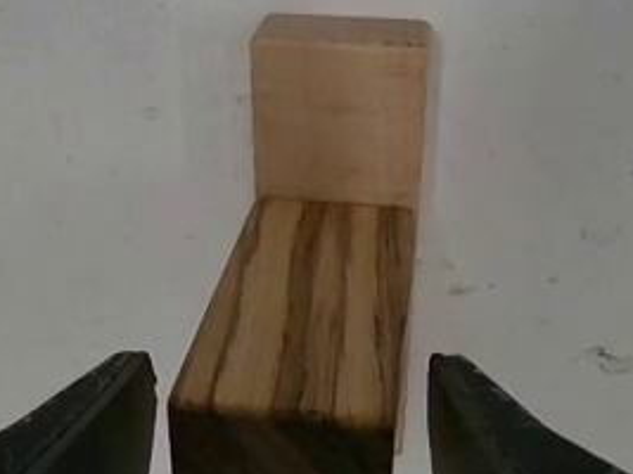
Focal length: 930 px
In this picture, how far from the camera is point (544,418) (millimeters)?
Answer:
202 mm
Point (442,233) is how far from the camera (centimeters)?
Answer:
18.4 cm
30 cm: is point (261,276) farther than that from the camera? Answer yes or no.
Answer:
no
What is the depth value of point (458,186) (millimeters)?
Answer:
178 mm
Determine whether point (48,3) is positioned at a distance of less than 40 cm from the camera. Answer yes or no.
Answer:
yes
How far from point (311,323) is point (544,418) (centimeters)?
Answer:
8.9 cm
